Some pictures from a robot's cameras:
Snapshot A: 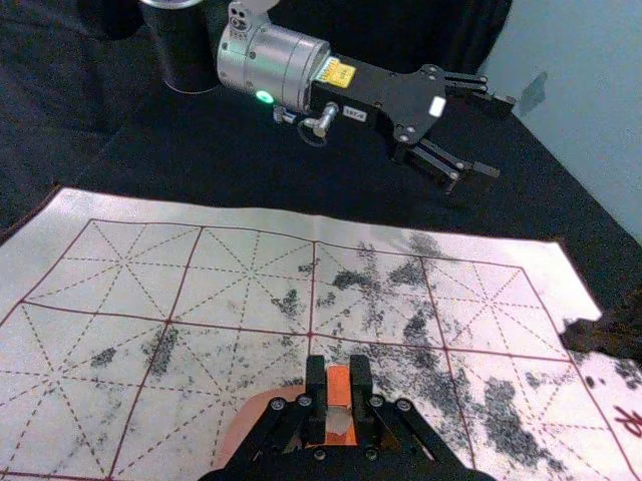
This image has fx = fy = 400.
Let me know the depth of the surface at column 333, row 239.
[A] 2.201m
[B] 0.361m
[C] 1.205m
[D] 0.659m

[B] 0.361m

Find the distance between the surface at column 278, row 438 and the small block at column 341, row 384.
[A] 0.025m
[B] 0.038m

[B] 0.038m

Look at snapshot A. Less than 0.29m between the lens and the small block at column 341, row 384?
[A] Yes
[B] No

[A] Yes

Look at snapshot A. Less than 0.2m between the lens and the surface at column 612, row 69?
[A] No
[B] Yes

[A] No

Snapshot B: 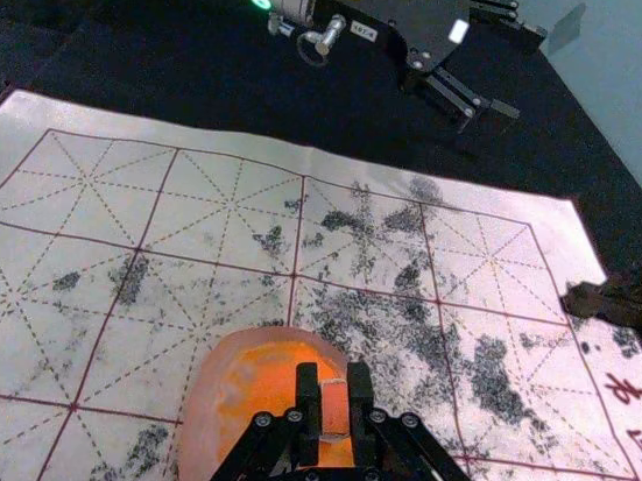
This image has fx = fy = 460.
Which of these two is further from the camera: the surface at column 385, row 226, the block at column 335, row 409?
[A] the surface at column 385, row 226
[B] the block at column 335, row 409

[A] the surface at column 385, row 226

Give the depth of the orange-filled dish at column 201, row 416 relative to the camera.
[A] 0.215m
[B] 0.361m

[A] 0.215m

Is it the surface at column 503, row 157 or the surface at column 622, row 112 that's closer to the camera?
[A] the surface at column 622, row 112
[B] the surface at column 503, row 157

[B] the surface at column 503, row 157

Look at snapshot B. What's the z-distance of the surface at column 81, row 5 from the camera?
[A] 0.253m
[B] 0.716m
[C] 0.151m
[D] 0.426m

[B] 0.716m

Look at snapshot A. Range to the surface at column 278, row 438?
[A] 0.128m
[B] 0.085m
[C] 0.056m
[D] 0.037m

[A] 0.128m

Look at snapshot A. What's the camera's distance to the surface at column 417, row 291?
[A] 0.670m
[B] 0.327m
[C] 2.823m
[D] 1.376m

[B] 0.327m

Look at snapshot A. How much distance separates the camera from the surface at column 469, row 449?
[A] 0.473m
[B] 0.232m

[B] 0.232m

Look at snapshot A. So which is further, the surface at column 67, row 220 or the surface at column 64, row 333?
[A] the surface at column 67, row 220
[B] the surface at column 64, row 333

[A] the surface at column 67, row 220

